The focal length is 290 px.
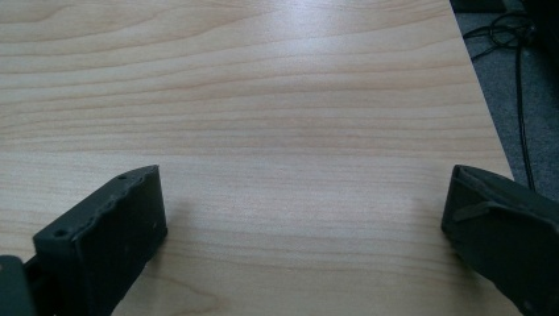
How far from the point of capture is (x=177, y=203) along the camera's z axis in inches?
4.01

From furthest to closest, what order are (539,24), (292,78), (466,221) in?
(539,24) > (292,78) > (466,221)

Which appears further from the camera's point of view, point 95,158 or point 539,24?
point 539,24

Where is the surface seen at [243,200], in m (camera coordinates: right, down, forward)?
(-0.013, 0.015, 0.102)

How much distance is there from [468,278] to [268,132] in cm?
8.4

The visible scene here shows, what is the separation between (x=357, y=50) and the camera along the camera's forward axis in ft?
0.442

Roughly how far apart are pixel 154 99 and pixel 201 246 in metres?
0.066

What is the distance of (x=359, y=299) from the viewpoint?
0.289 feet

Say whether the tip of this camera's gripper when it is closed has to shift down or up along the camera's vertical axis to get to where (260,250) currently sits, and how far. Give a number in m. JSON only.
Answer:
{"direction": "down", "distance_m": 0.024}

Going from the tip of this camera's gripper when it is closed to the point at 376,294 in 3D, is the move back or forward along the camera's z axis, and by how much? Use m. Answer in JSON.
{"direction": "back", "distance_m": 0.024}

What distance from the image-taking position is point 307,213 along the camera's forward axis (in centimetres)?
10.0

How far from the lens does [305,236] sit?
9.7cm

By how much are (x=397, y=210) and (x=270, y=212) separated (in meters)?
0.045

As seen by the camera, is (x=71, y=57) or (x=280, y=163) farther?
(x=71, y=57)

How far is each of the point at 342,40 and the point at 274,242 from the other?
0.100m

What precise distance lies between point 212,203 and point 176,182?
16 mm

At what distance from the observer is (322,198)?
10.3 centimetres

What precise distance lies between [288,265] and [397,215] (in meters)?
0.042

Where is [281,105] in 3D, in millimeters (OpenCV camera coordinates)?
(1, -22, 120)

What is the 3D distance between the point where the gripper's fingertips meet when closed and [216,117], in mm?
42

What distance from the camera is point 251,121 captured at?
11.7 centimetres

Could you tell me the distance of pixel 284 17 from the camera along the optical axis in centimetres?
14.5

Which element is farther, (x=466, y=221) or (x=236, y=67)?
(x=236, y=67)

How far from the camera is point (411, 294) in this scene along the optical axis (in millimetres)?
89

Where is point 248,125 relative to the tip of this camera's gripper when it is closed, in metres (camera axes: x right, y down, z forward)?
(-0.021, -0.019, 0.004)

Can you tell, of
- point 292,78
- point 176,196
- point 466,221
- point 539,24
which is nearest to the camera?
point 466,221

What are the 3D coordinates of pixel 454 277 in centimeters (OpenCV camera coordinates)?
(5.6, 3.8, 9.1)
